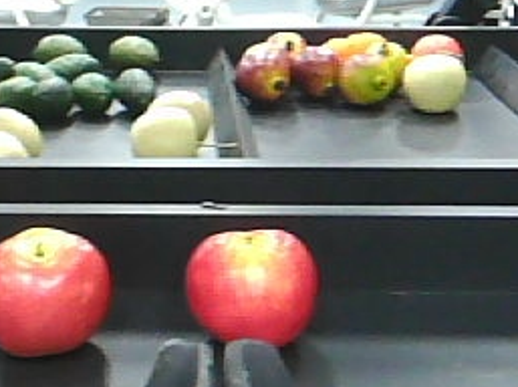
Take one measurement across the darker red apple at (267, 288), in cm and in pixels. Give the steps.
Physical size: about 9.7 cm
Edge pixels: (186, 288), (317, 288)
Apparent size = 317 - 186 = 131 px
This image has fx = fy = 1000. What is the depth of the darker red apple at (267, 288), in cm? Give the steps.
Distance = focal length * physical size / apparent size = 1000 * 9.7 / 131 = 74.0 cm
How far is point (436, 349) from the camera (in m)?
0.753
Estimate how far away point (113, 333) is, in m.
0.783
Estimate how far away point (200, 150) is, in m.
1.186
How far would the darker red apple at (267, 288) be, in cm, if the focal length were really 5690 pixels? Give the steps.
Distance = focal length * physical size / apparent size = 5690 * 9.7 / 131 = 421.3 cm
